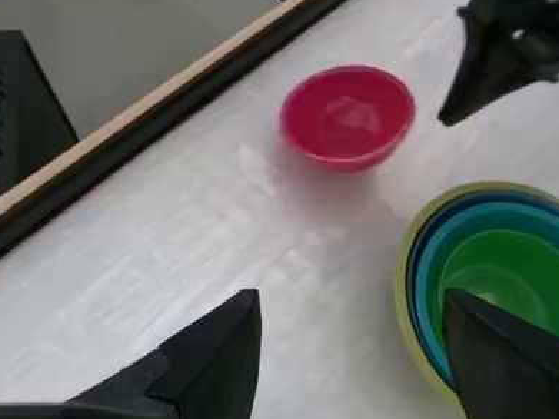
closer one (the magenta-pink bowl at (348, 113), the spot at pixel (543, 193)) = The spot at pixel (543, 193)
the spot at pixel (405, 200) camera distance = 45 cm
3D dist the magenta-pink bowl at (348, 113) to the spot at pixel (52, 193) = 27 cm
the spot at pixel (350, 163) observed depth = 40 cm
est. distance the spot at pixel (405, 200) to the spot at pixel (186, 12) = 160 cm
depth offset the spot at pixel (186, 12) relative to the spot at pixel (352, 276) = 139 cm
the spot at pixel (52, 193) depth (from camera) = 41 cm
